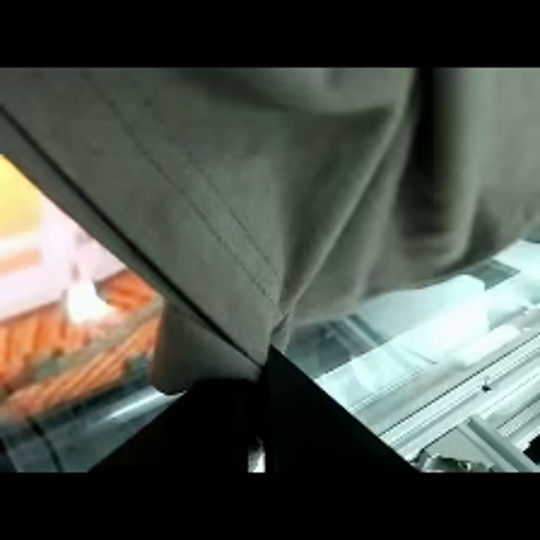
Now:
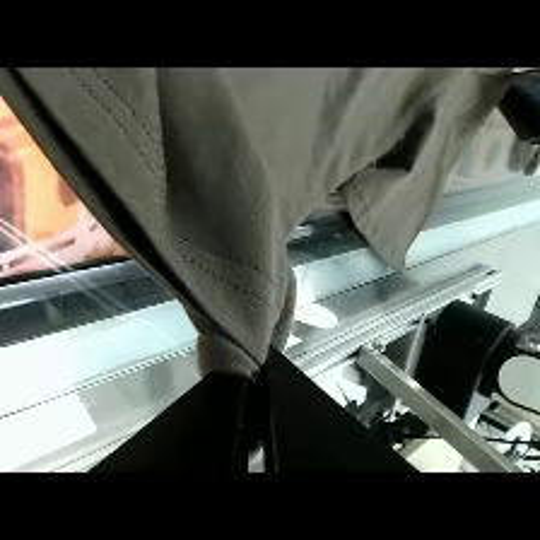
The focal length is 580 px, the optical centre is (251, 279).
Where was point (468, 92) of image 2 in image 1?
out of view
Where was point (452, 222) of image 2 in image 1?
out of view
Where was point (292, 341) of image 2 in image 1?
[525, 332]
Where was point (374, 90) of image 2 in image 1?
out of view
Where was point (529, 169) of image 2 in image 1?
out of view
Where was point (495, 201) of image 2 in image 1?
out of view
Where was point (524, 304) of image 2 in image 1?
out of view
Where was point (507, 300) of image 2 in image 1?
out of view
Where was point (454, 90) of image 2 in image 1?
out of view
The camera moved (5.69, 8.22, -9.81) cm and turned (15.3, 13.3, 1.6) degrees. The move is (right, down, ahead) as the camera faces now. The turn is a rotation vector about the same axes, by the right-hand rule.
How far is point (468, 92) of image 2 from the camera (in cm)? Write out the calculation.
Same point in image 1: out of view, so can't triangulate
Depth ≈ 52.4 cm
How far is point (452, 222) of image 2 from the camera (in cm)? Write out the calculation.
Same point in image 1: out of view, so can't triangulate
Depth ≈ 64.1 cm
